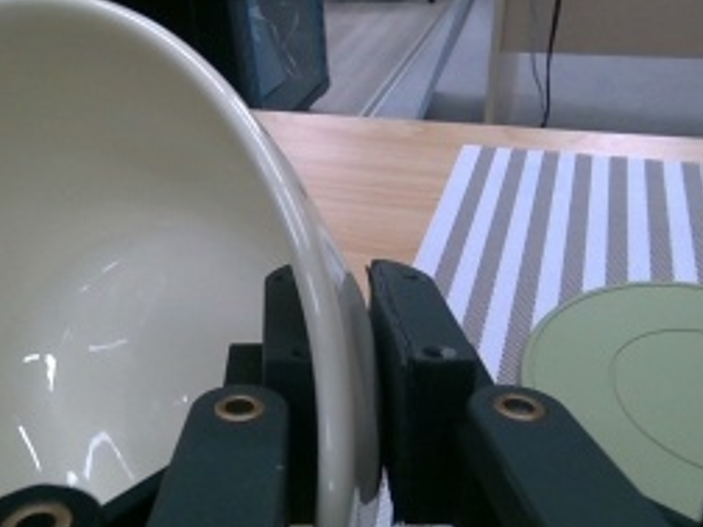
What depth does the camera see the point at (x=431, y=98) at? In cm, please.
Approx. 182.2 cm
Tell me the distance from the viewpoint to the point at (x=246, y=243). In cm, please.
Approx. 14.6 cm
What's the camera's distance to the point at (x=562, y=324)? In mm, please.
Approx. 316 mm
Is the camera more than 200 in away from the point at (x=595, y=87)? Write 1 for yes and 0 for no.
0
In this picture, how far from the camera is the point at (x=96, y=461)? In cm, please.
Approx. 16.0 cm
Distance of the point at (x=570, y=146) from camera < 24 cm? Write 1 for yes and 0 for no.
0
